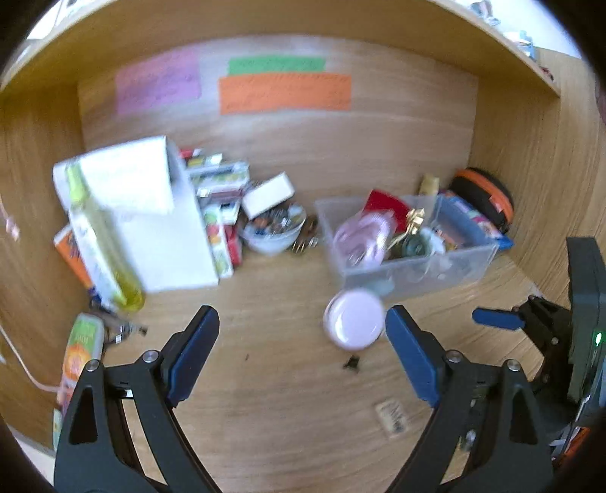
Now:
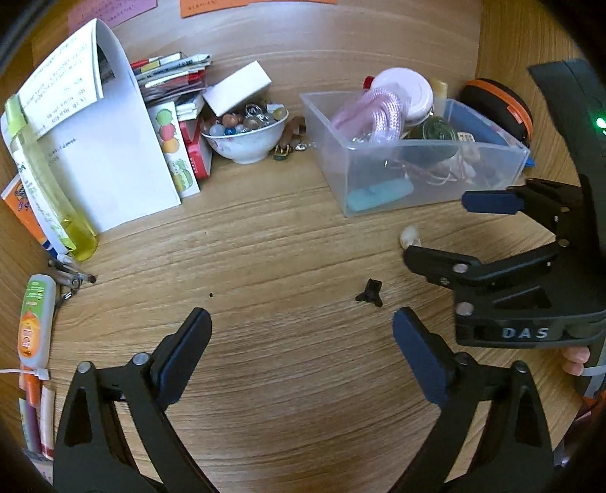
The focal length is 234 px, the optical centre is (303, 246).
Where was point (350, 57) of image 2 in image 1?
[358, 161]
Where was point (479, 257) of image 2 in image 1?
[440, 338]
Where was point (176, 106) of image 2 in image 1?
[221, 212]
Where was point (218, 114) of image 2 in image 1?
[251, 218]
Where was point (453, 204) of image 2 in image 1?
[426, 297]
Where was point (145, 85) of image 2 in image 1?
[197, 191]
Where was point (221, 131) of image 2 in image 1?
[253, 232]
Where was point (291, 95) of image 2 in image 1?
[308, 195]
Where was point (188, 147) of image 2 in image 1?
[228, 241]
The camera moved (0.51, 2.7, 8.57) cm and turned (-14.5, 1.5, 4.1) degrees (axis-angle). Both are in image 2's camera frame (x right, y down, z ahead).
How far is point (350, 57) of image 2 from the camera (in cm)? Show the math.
In image 1: (358, 161)
Lens distortion: too large to triangulate
Depth ≈ 25.4 cm
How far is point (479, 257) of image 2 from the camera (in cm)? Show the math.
In image 1: (440, 338)
Lens distortion: too large to triangulate
Depth ≈ 16.5 cm
